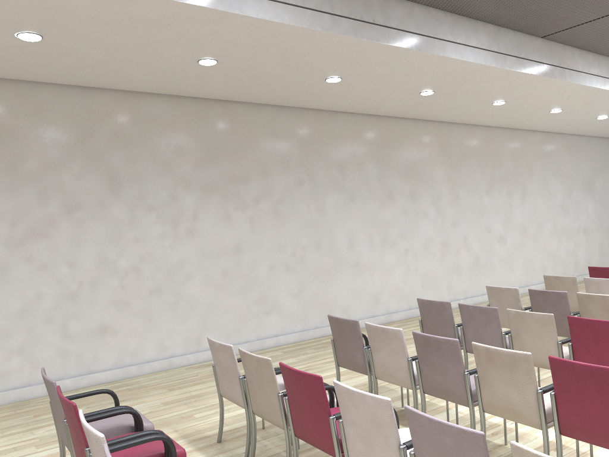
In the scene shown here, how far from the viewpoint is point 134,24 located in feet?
14.5

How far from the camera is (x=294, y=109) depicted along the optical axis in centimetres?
795

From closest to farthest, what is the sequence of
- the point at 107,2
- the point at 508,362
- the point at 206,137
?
1. the point at 508,362
2. the point at 107,2
3. the point at 206,137

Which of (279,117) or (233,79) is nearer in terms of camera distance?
(233,79)

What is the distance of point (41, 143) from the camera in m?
5.95

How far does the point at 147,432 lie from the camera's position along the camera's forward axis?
9.74 ft

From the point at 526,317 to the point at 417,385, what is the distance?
1.19 meters

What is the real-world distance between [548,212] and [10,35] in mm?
10992

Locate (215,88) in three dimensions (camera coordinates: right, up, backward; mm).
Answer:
(-1110, 1754, -6582)

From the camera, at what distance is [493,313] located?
194 inches

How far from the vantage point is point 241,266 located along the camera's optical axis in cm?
738

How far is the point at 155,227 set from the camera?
668 cm

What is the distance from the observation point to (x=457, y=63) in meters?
6.06

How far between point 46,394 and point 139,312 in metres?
1.34

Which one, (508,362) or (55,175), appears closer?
(508,362)

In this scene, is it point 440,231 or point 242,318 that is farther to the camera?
point 440,231

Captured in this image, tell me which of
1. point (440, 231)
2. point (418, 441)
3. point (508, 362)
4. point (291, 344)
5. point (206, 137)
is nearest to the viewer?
point (418, 441)

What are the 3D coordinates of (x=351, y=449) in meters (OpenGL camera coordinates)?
(0.26, -1.24, -2.96)

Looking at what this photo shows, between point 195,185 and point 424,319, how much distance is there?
3.41 metres

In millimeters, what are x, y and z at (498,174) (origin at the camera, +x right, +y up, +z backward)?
(3995, 1117, -10851)

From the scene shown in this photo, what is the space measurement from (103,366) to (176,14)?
4165 mm

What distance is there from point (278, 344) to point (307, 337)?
522 millimetres

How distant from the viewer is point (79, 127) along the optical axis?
618cm
